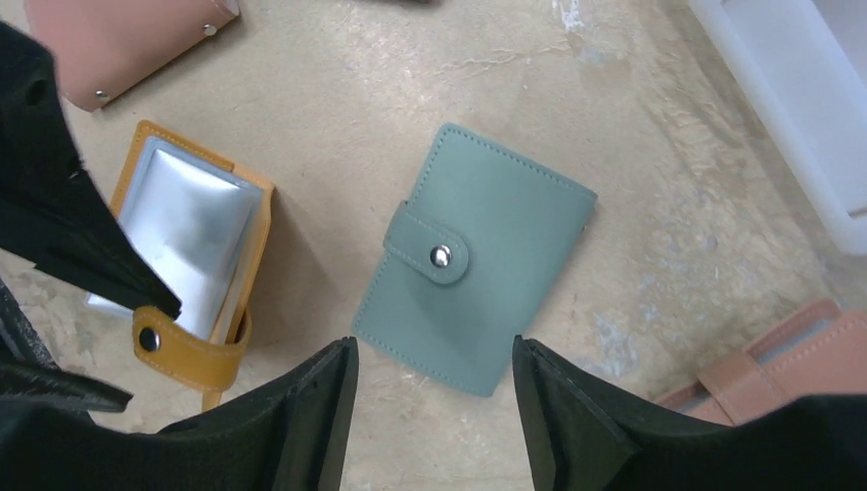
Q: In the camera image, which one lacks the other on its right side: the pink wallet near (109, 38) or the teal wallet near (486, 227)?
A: The teal wallet
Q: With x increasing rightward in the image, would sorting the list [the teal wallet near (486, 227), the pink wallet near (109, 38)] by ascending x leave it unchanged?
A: No
